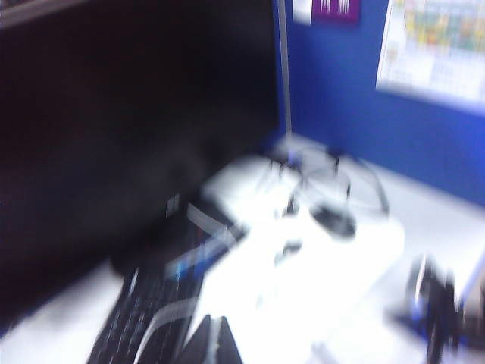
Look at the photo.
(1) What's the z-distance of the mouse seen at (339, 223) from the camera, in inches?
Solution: 27.3
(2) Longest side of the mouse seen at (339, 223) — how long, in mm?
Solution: 86
